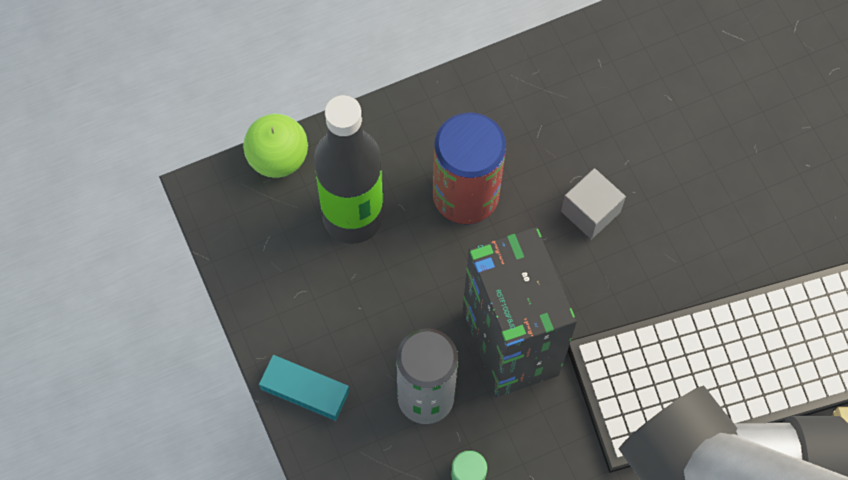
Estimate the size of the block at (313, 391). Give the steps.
True size ≈ 7.9 cm
Opposite edges: (265, 371), (343, 403)
Apparent size = √((343 − 265)² + (403 − 371)²) = 84 px
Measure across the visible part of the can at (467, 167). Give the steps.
True size ≈ 6.3 cm
Opposite edges: (434, 167), (502, 169)
Apparent size = √((502 − 434)² + (169 − 167)²) = 68 px
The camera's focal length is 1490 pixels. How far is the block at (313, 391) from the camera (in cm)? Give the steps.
Distance from the camera = focal length × true size ÷ apparent size = 1490 × 7.9 ÷ 84 = 140.1 cm
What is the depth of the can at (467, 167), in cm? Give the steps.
Distance from the camera = focal length × true size ÷ apparent size = 1490 × 6.3 ÷ 68 = 138.0 cm
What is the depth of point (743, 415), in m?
1.38
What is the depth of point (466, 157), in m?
1.36
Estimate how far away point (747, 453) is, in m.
1.04
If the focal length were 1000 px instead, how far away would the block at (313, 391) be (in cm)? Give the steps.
Distance from the camera = focal length × true size ÷ apparent size = 1000 × 7.9 ÷ 84 = 94.0 cm
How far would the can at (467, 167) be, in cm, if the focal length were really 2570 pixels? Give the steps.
Distance from the camera = focal length × true size ÷ apparent size = 2570 × 6.3 ÷ 68 = 238.1 cm
